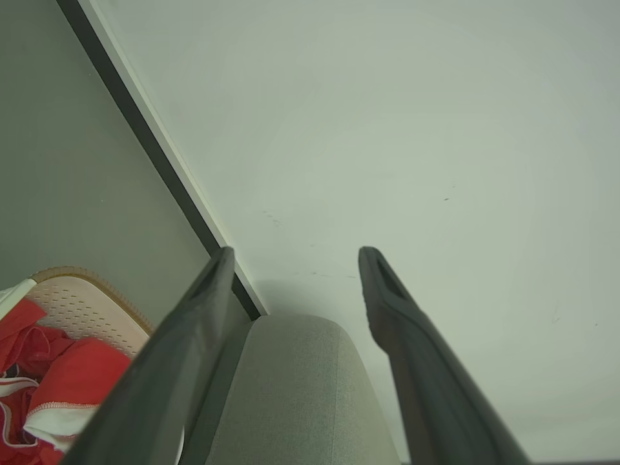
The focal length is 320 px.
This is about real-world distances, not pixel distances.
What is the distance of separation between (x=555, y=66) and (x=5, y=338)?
873mm

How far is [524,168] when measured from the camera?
0.603 metres

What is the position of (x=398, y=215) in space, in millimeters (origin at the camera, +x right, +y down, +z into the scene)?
(190, -36, 681)

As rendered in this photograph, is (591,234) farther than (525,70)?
Yes

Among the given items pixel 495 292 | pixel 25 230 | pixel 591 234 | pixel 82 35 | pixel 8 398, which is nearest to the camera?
pixel 8 398

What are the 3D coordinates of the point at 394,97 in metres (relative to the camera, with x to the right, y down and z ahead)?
(0.148, -0.236, 0.558)

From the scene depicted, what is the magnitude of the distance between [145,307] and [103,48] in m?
0.485

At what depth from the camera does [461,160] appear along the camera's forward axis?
60.9 cm

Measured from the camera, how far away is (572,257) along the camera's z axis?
2.271ft

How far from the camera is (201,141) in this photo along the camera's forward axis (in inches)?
24.35

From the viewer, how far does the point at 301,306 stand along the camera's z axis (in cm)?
84.9

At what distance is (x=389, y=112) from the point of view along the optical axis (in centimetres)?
57.1

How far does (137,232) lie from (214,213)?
0.555 ft

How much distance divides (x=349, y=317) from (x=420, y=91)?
0.576 metres

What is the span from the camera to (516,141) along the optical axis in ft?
1.902

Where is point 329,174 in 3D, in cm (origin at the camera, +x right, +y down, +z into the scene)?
(3.9, -11.7, 64.1)

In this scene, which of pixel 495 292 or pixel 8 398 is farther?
pixel 495 292

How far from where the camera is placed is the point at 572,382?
0.932 meters

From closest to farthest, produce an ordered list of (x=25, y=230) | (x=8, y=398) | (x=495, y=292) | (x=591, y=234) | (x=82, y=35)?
(x=8, y=398), (x=25, y=230), (x=82, y=35), (x=591, y=234), (x=495, y=292)

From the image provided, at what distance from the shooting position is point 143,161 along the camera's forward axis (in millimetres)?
675

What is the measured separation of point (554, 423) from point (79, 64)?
1676 mm

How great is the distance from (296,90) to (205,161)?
232mm

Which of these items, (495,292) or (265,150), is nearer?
(265,150)
